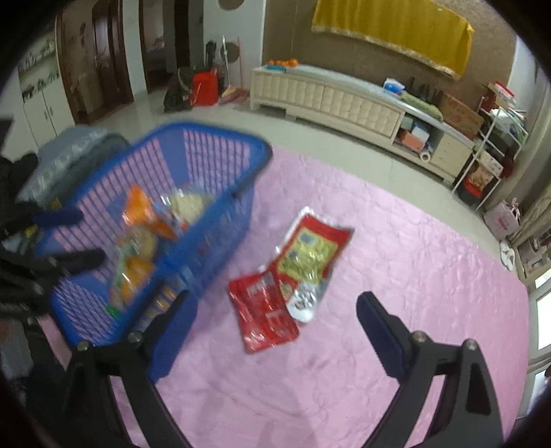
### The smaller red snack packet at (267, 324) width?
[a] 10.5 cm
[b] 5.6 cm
[b] 5.6 cm

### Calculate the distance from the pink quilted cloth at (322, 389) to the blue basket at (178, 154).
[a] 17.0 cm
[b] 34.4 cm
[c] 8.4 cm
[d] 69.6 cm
[b] 34.4 cm

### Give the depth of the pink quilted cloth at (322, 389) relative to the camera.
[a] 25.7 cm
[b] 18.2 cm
[b] 18.2 cm

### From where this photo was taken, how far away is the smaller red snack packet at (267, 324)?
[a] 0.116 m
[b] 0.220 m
[b] 0.220 m

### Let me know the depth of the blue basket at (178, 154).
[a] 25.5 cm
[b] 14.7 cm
[a] 25.5 cm

